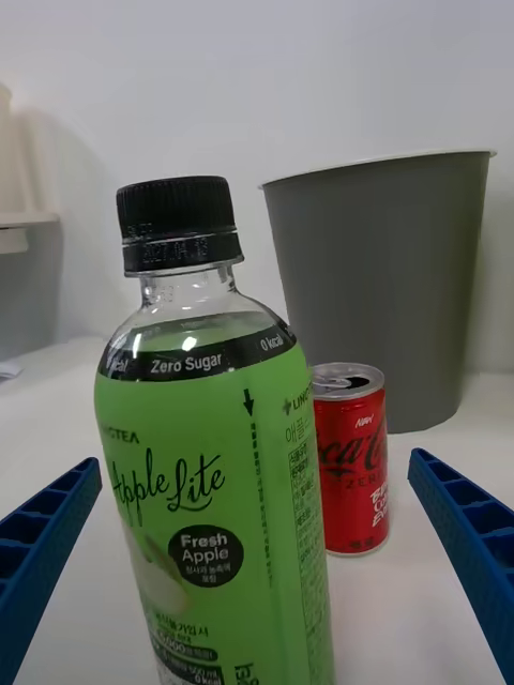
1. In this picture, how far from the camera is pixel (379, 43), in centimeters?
41.8 centimeters or so.
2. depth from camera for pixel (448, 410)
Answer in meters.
Roughly 0.386 meters.
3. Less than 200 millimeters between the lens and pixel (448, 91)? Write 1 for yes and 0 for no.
0
